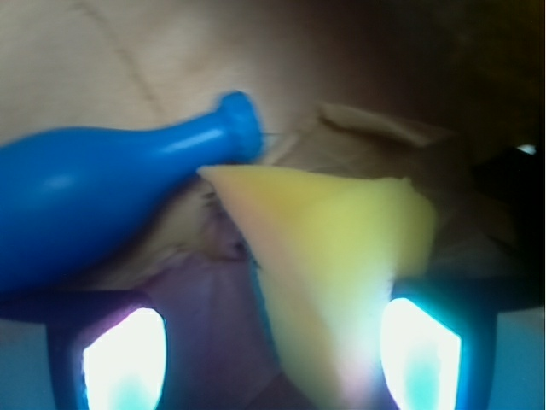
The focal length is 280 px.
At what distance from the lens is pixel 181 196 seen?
0.080 metres

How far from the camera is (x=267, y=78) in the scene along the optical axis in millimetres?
84

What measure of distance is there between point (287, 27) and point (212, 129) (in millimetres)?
43

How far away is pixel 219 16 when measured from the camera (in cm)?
8.1

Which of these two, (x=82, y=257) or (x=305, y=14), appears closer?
(x=82, y=257)

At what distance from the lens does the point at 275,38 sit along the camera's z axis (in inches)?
3.31

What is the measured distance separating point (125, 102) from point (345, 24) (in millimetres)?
73

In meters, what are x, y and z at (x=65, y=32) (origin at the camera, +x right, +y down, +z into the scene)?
(-0.055, -0.050, 0.073)

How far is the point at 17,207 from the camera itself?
0.056 m

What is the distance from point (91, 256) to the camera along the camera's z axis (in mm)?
68

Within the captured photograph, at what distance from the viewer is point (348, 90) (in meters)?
0.089

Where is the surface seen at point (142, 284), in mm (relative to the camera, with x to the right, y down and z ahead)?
(-33, 21, 79)

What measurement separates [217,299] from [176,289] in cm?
1.2

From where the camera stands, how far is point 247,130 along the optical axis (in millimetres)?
73

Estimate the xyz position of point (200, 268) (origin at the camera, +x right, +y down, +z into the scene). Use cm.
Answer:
(-1.7, 1.7, 8.1)

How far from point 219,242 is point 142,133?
3.5cm

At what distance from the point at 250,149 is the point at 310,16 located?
0.050 metres

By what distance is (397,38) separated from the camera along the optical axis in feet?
0.295

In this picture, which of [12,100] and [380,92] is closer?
[12,100]
